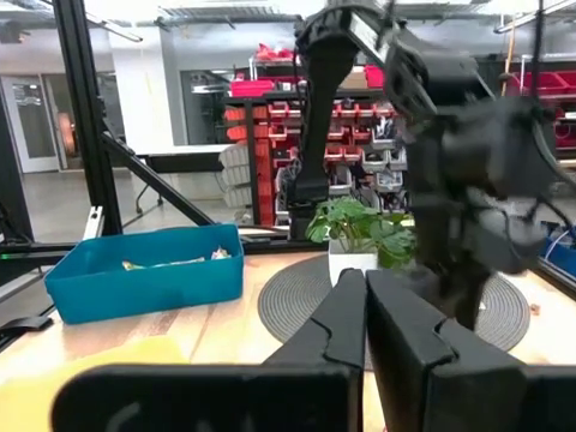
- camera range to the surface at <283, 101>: 253.0 centimetres.
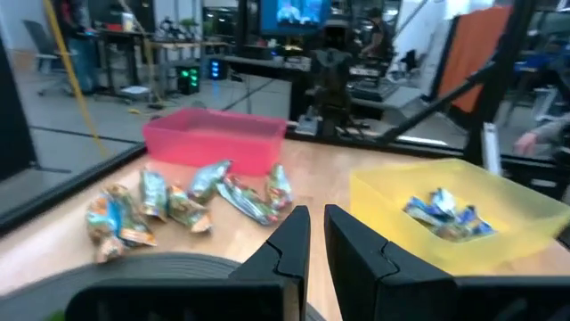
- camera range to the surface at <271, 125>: 68.5 centimetres.
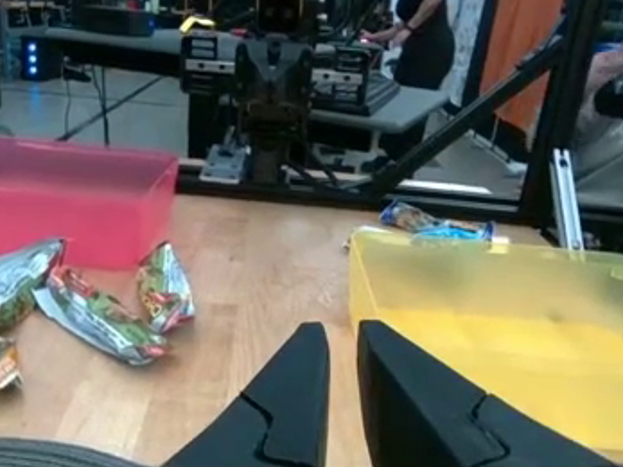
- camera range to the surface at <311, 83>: 56.8 centimetres.
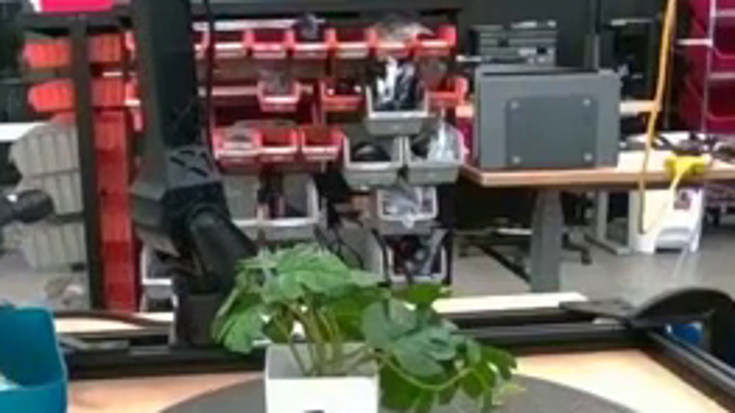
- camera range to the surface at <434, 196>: 249.5 centimetres.
